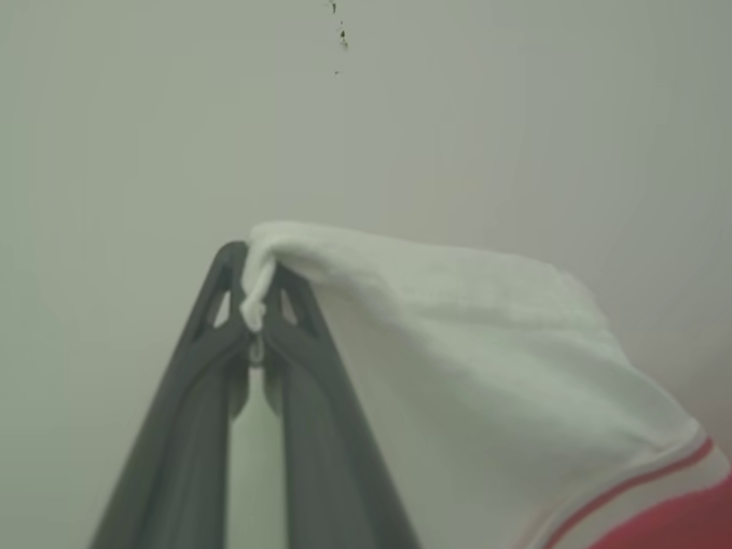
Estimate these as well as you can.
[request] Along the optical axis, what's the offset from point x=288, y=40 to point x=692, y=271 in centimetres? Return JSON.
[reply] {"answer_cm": 6.7}
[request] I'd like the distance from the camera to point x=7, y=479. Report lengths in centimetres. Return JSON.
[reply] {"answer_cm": 27.1}
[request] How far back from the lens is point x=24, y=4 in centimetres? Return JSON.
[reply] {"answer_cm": 25.3}
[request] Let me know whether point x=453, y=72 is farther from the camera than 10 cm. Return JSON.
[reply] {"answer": true}
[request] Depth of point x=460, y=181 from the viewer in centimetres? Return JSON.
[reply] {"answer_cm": 31.6}
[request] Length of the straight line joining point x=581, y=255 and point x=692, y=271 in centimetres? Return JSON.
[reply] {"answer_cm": 7.5}
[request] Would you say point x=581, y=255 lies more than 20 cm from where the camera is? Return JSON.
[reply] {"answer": true}
